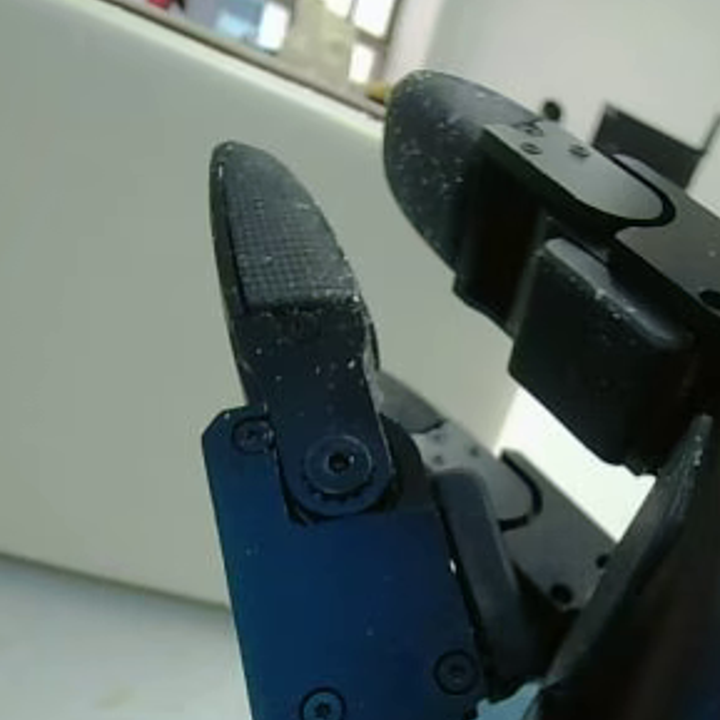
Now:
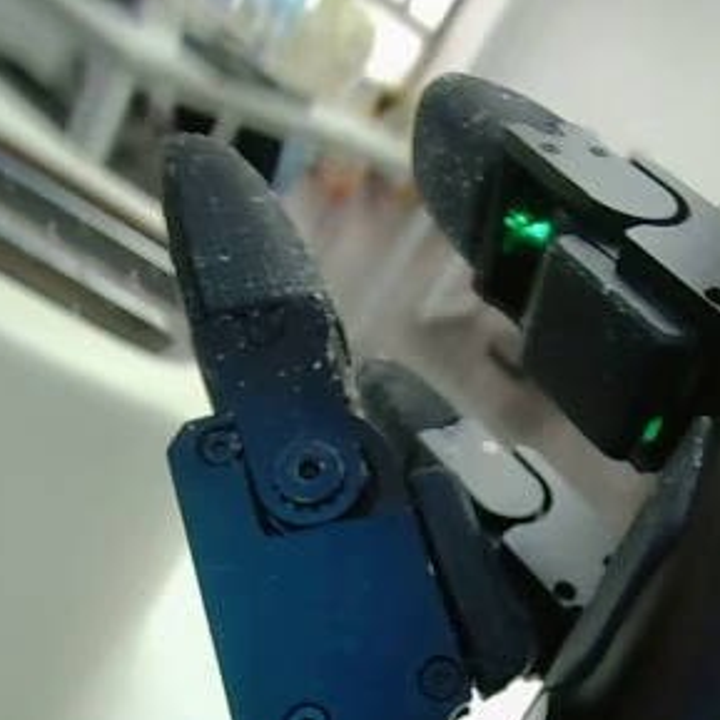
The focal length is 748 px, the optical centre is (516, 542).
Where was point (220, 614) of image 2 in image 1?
on the gripper
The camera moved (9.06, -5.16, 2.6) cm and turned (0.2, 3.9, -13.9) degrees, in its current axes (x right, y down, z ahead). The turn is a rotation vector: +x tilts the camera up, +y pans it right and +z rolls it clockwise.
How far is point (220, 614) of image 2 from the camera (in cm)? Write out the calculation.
Match in image 1: it moves with the camera, so can't triangulate
Depth ≈ 7.1 cm
